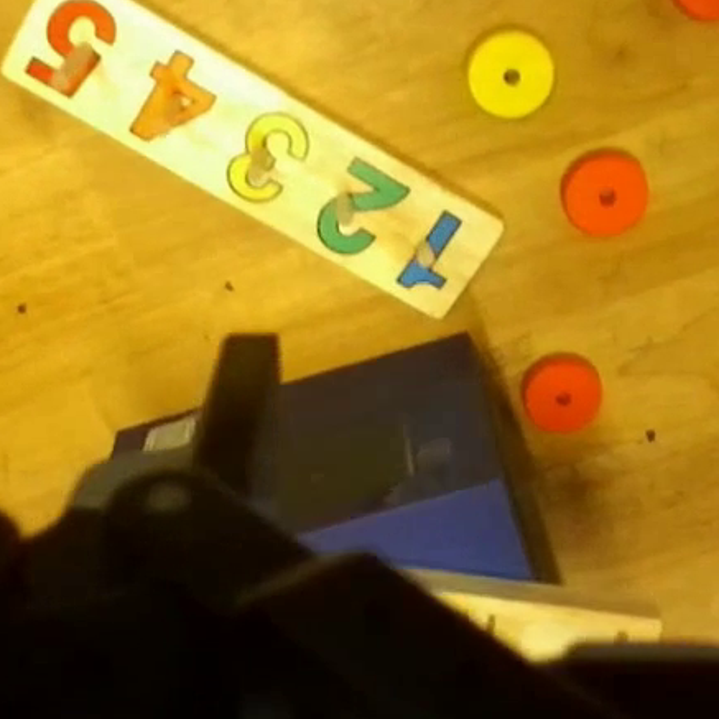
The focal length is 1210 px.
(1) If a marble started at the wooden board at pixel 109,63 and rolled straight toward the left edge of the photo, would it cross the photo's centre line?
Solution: no
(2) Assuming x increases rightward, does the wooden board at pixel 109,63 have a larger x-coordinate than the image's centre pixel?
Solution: no
